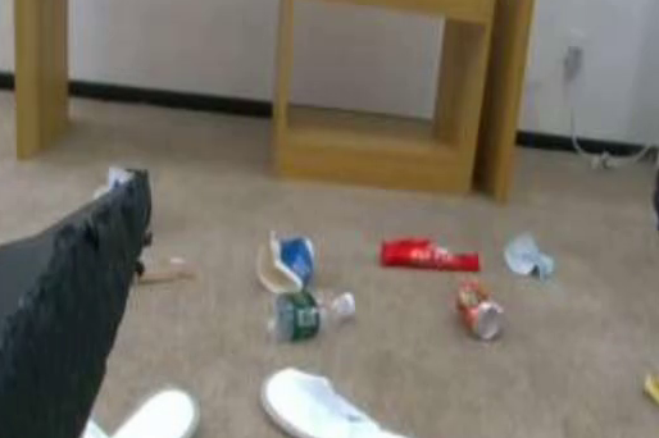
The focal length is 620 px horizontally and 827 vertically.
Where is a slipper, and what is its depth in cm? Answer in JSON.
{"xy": [301, 402], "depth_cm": 89.5}
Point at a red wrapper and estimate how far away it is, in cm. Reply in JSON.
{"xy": [404, 252], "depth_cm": 137.1}
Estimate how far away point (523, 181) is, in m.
2.083
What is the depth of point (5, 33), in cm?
211.3
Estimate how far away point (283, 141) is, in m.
1.746
